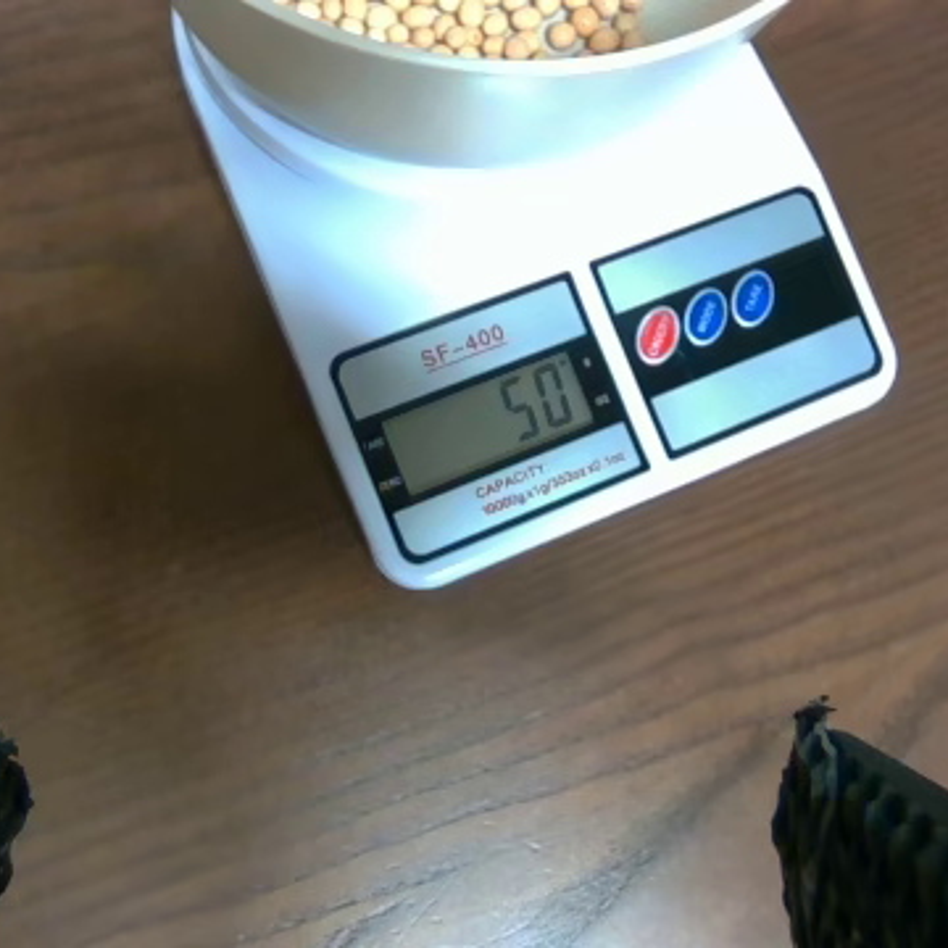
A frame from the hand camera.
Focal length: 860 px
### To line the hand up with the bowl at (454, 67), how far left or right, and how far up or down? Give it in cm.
right: 0.8 and up: 7.1

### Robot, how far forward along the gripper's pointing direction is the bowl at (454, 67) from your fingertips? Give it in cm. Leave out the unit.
8.2

